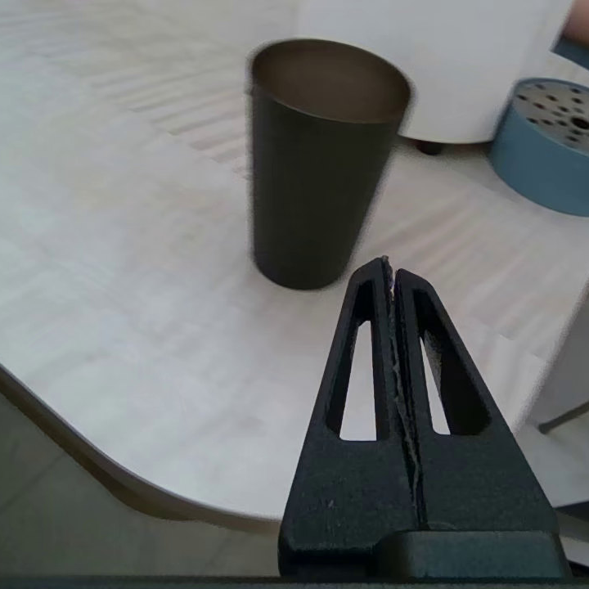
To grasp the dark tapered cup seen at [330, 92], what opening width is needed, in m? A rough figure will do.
0.07 meters
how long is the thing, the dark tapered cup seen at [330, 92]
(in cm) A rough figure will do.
13 centimeters or so.
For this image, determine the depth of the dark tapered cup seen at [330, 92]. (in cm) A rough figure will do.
Around 28 centimeters.
